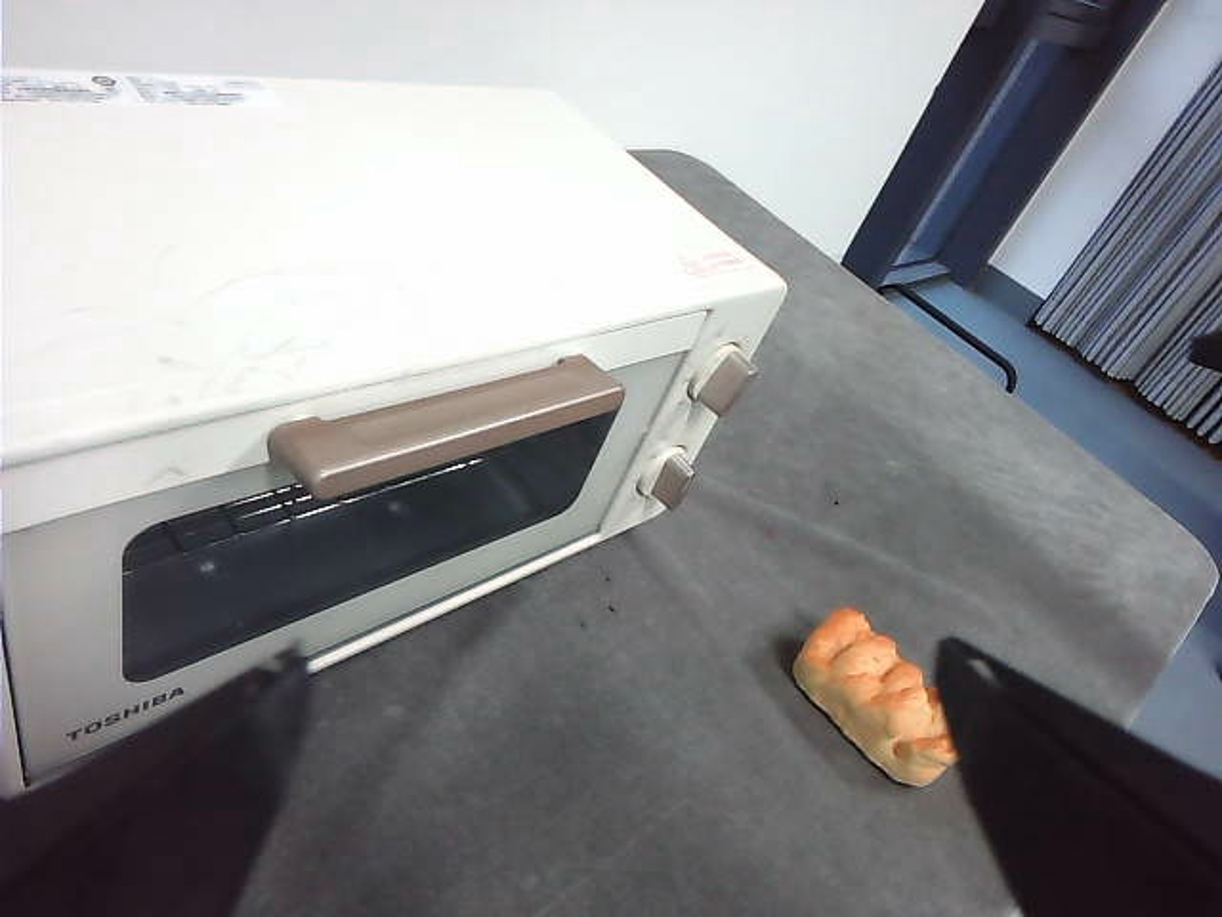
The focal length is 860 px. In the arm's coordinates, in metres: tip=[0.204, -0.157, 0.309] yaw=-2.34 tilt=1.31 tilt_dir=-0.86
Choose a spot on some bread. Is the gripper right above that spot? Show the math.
Bread: pixel (873, 694)
Spot straight below the gripper: below the image
Gap right in the image ≈ 0.222 m
Gap up in the image ≈ 0.235 m
Image right, in the arm's axes = (cos(yaw), sin(yaw)) = (cos(-2.34), sin(-2.34)) = (-0.696, -0.718)
Image up, in the arm's axes = (-sin(yaw), cos(yaw)) = (0.718, -0.696)
Move = gap right × image right + gap up × image up = 0.222 × (-0.696, -0.718) + 0.235 × (0.718, -0.696) = (0.014, -0.323) m
Goal = tip + move = (0.204, -0.157) + (0.014, -0.323) = (0.218, -0.480) m
Distance to move = √(0.014² + (-0.323)²) = 0.323 m
Lined up (within 0.02 m)? 0.323 ≥ 0.02, so no
